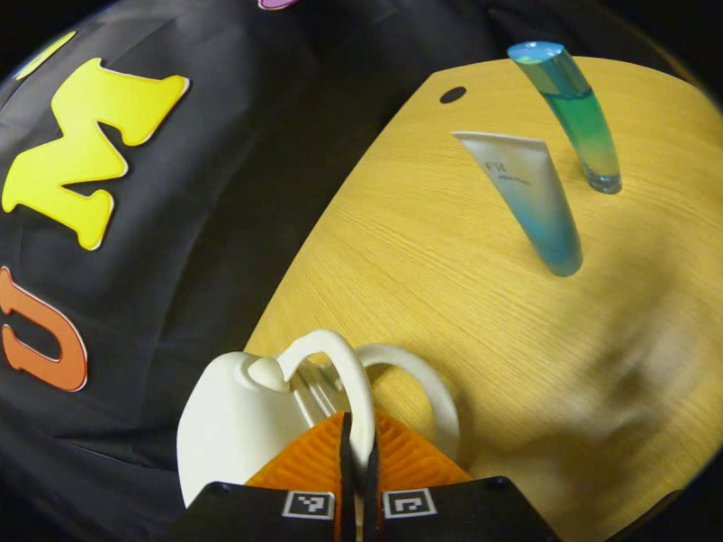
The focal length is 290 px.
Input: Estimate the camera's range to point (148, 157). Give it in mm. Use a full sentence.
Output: Point (148, 157) appears at a camera distance of 311 millimeters.
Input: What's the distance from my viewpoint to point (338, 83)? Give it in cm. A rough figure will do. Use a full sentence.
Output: The distance from the camera to point (338, 83) is 39 centimeters.
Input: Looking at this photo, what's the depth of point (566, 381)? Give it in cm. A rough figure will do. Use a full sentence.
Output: The depth of point (566, 381) is 12 centimeters.
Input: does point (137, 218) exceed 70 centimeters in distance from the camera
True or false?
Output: False
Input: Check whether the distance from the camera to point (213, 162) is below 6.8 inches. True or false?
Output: False
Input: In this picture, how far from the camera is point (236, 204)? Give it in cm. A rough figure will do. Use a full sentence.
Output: The camera is separated from point (236, 204) by 42 centimeters.
